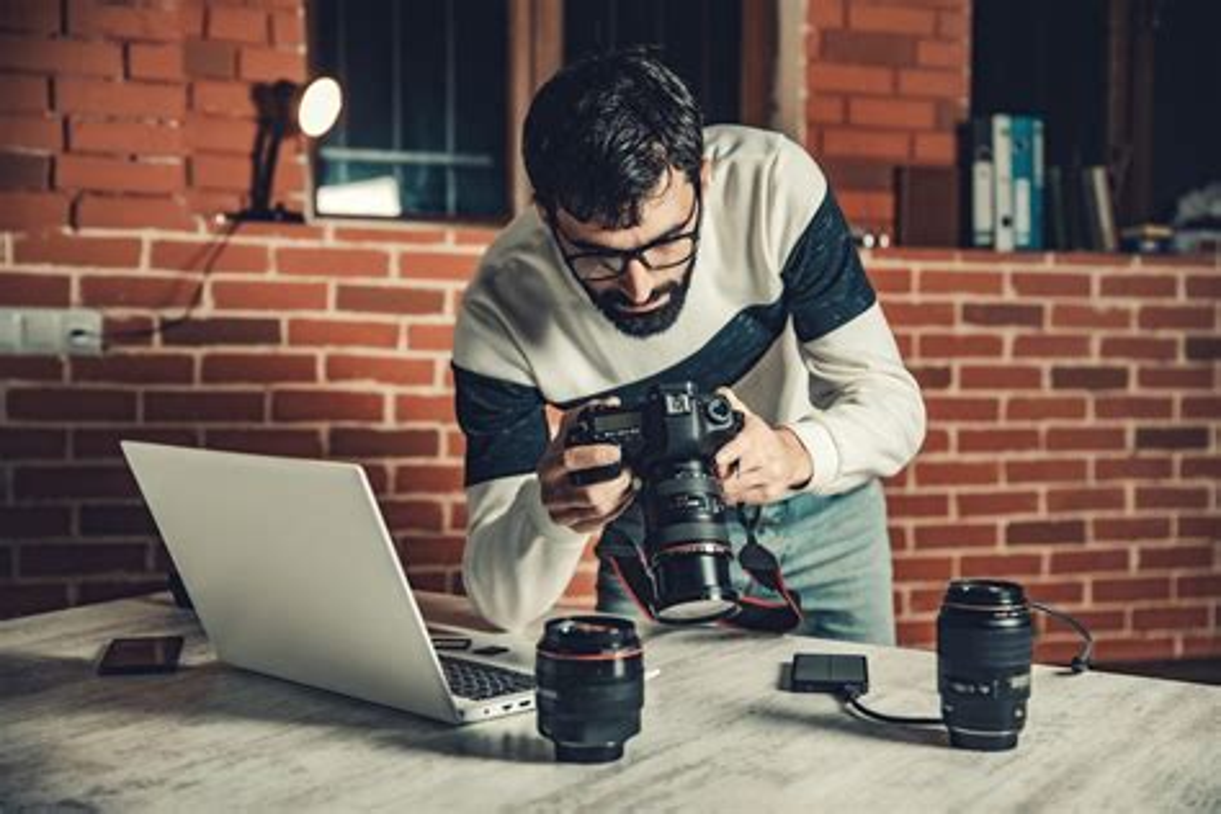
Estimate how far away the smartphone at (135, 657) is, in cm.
136.4
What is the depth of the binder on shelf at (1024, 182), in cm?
298.6
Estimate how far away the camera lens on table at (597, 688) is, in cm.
102.2
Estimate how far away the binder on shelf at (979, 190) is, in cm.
297.3
